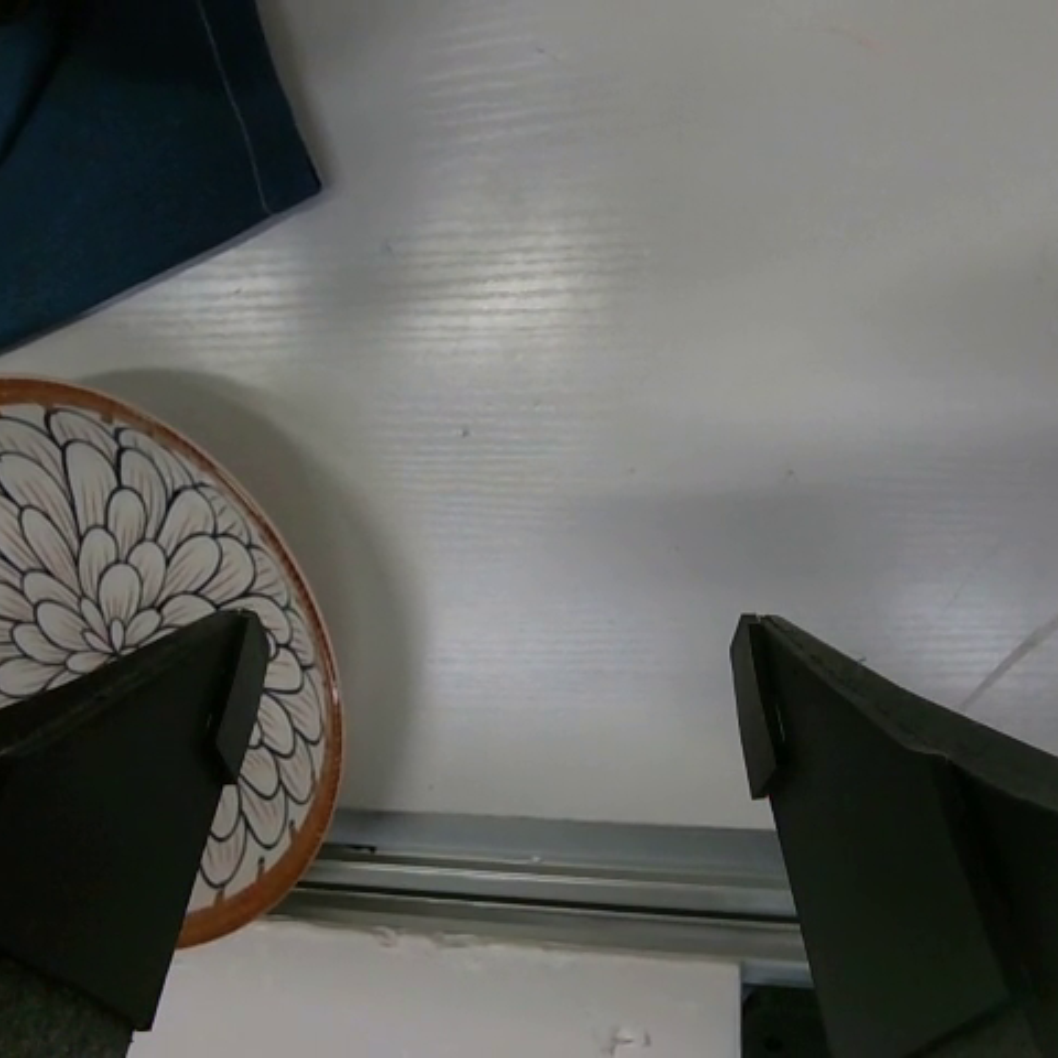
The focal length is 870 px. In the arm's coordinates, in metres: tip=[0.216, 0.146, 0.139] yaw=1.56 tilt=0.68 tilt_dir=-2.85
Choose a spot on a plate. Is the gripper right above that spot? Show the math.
Plate: at (16, 530)
Going straight down, the gripper lands at: (611, 496)
Error right in the image ≈ -0.213 m
Error up in the image ≈ -0.019 m
Image right, in the arm's axes = (cos(yaw), sin(yaw)) = (cos(1.56), sin(1.56)) = (0.011, 1.000)
Image up, in the arm's axes = (-sin(yaw), cos(yaw)) = (-1.000, 0.011)
Move = error right · image right + error up · image up = -0.213 · (0.011, 1.000) + (-0.019) · (-1.000, 0.011) = (0.017, -0.213) m
New position = tip + move = (0.216, 0.146) + (0.017, -0.213) = (0.233, -0.067) m
Length of the move = √(0.017² + (-0.213)²) = 0.214 m
Lined up (within 0.02 m)? 0.214 ≥ 0.02, so no
